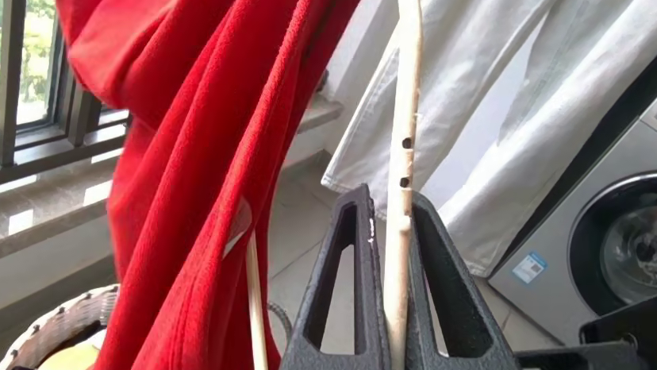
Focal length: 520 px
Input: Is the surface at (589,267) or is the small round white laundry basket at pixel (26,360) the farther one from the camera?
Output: surface at (589,267)
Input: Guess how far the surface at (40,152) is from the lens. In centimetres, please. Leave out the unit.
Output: 96.4
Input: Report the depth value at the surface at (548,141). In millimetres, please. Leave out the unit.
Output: 874
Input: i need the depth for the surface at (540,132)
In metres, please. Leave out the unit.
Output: 0.875
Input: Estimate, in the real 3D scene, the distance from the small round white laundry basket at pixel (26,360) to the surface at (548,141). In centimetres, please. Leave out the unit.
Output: 85.9
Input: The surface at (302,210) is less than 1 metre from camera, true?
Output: No
